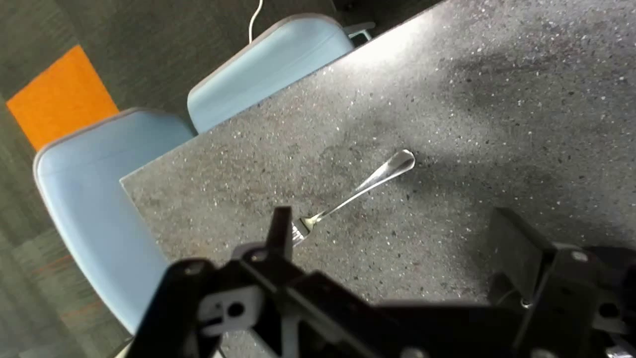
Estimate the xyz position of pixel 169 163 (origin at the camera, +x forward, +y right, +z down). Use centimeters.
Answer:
(43.7, -18.2, -1.9)

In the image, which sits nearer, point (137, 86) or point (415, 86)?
point (415, 86)

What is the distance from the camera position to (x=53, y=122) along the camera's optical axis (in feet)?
5.490

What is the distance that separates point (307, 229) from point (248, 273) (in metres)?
0.311

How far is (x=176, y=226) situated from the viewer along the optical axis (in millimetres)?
468

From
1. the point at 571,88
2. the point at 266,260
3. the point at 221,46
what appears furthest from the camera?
the point at 221,46

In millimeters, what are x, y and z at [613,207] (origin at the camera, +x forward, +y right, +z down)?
(329, 264, 25)

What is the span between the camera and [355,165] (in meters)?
0.381

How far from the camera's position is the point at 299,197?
41.1cm

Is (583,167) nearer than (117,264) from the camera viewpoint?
Yes

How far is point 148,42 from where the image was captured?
1.417m

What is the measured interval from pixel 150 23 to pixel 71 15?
0.375 m

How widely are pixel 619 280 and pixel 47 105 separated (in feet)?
6.773

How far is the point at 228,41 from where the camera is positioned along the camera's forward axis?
52.79 inches

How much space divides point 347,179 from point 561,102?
20.5 cm

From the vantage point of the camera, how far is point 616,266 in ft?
1.018

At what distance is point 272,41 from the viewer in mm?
784

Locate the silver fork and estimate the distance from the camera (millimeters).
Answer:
[357,193], 391 millimeters
